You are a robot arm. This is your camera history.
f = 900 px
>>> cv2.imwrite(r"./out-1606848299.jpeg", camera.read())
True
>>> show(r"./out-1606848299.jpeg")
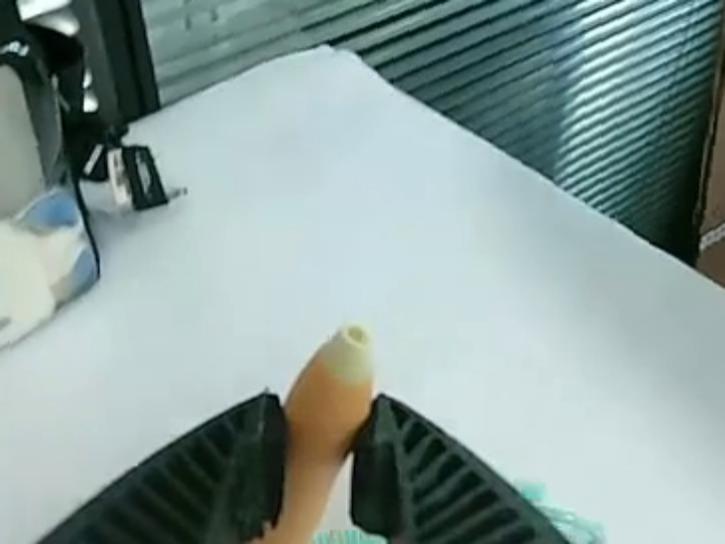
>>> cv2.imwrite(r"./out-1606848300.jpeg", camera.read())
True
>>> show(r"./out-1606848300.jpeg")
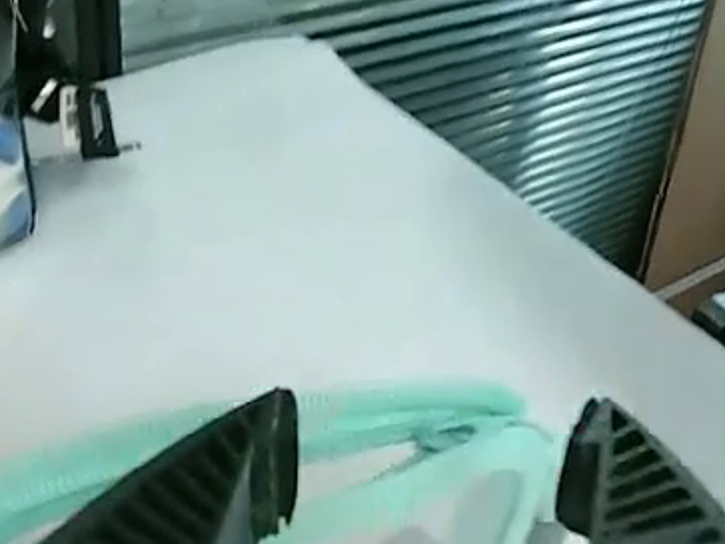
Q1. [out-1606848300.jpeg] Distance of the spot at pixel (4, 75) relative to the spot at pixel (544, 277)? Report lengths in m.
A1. 0.311

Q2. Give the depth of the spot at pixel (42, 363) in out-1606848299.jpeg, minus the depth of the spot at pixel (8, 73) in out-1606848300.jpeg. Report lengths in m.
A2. 0.080

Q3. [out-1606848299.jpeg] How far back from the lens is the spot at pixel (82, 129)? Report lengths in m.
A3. 0.477

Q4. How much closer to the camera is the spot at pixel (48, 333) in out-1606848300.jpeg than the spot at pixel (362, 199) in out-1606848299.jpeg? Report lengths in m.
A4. 0.143

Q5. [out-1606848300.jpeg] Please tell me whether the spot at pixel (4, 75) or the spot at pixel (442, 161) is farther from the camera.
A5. spot at pixel (442, 161)

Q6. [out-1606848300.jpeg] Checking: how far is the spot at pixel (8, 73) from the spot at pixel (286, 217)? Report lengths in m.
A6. 0.186

